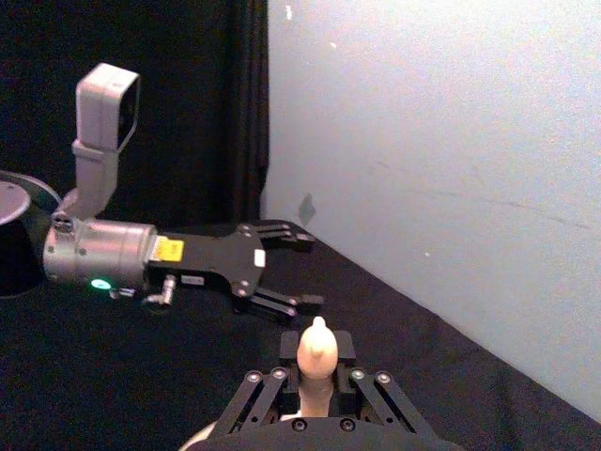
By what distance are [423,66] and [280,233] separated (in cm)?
31.9

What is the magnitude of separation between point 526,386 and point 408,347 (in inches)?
4.85

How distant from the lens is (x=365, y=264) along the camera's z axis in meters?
0.653

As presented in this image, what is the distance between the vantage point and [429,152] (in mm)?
505

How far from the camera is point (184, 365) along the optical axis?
1.256ft

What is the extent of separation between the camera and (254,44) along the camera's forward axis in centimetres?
87.4

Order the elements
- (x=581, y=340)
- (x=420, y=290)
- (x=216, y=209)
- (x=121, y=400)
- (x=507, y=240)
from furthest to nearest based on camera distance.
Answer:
(x=216, y=209), (x=420, y=290), (x=507, y=240), (x=581, y=340), (x=121, y=400)

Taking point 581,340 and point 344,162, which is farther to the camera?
point 344,162

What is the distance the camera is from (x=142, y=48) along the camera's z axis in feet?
2.628

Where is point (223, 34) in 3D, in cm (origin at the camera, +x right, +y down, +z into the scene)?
(-17.6, -45.4, 87.2)

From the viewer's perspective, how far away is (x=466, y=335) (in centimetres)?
48.1

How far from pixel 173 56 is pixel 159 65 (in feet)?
0.124

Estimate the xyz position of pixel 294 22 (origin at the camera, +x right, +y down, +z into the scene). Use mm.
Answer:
(-8, -429, 774)

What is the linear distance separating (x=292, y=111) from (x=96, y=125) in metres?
0.644

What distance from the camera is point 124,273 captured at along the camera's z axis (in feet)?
0.978

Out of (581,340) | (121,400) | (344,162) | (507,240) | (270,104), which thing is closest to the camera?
(121,400)

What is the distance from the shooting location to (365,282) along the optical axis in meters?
0.598

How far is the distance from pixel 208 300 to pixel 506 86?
1.472 feet

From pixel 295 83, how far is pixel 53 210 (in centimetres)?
60.3

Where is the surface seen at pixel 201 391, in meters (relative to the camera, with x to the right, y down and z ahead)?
(-0.093, 0.159, 0.352)

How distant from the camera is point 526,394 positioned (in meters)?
0.374

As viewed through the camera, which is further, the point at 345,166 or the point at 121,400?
the point at 345,166

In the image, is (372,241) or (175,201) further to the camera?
(175,201)
